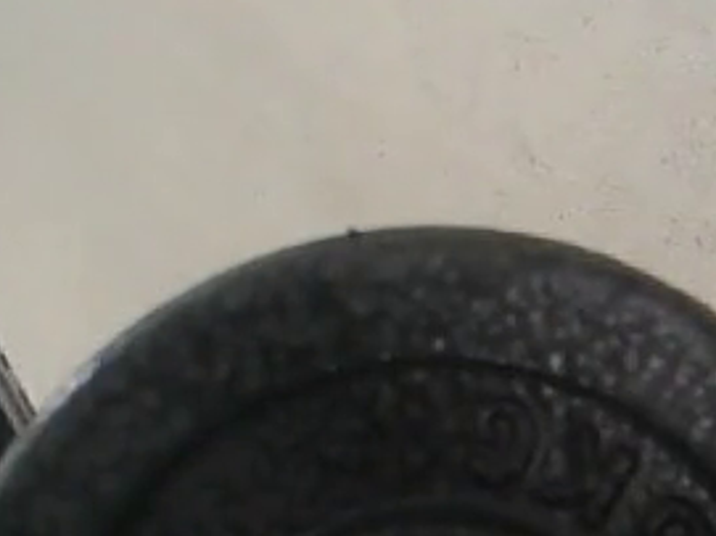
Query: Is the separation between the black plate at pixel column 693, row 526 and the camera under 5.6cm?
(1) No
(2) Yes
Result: 1
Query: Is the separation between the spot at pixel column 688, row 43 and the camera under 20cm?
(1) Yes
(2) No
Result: 2
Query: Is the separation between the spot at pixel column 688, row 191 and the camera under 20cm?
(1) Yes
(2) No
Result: 2
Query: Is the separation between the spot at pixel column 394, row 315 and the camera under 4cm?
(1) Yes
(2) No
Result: 2
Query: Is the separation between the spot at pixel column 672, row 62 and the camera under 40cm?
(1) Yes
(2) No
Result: 1
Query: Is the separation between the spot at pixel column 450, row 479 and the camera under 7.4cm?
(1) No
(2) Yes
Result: 1
